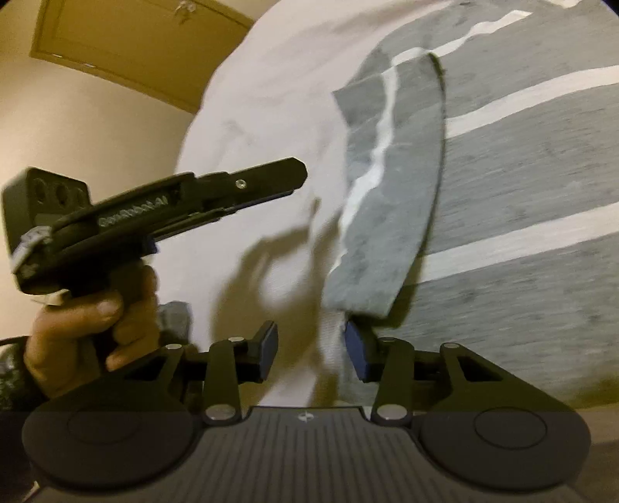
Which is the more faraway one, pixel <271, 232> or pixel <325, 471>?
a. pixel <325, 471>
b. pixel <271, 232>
b

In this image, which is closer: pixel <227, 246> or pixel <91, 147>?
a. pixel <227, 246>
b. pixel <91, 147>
a

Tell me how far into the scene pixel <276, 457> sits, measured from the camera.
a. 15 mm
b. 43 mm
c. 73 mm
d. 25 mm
b

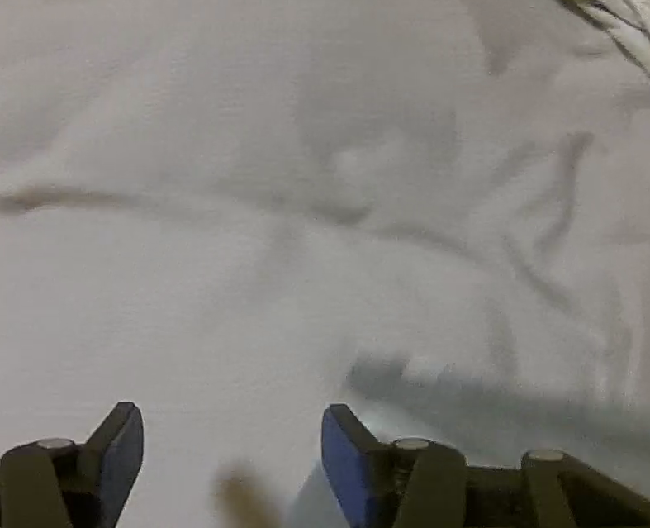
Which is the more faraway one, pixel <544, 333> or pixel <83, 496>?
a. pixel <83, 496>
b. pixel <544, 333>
b

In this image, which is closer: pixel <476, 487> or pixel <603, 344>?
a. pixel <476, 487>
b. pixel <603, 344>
a

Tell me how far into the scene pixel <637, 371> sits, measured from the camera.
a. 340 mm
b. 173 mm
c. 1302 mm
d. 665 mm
b

